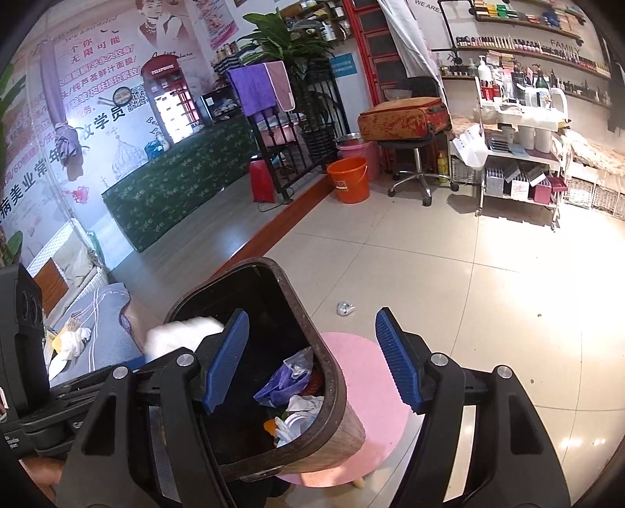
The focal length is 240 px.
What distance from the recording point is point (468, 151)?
915mm

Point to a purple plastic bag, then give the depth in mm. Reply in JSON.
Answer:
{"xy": [285, 383], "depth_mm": 383}

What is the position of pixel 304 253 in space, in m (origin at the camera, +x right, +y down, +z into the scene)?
(-0.057, -0.002, 1.341)

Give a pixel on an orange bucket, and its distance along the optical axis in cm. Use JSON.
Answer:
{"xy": [349, 180], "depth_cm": 149.6}

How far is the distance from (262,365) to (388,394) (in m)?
0.264

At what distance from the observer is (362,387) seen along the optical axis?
1.354 feet

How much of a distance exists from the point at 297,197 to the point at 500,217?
4.283 ft

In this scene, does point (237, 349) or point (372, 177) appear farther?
point (372, 177)

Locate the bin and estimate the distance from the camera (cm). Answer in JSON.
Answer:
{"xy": [332, 375], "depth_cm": 17.8}

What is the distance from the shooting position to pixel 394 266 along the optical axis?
3.458ft

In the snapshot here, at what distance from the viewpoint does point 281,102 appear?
1.325 metres

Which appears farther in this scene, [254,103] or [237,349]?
[254,103]

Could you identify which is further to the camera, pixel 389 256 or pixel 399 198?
pixel 399 198

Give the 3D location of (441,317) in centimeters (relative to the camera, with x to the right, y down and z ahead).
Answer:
(46.8, 23.5, 77.5)

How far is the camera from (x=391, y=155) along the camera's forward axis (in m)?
1.722

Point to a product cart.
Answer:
[519,156]

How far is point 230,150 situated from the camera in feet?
7.988

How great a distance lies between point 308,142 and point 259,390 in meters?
1.734

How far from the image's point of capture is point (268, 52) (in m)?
1.483

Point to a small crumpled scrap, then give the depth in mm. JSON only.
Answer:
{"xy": [344, 308], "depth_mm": 952}

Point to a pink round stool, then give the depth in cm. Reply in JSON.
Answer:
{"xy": [371, 395], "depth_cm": 39.6}

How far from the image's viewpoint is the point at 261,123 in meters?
1.304

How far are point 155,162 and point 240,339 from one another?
8.156ft
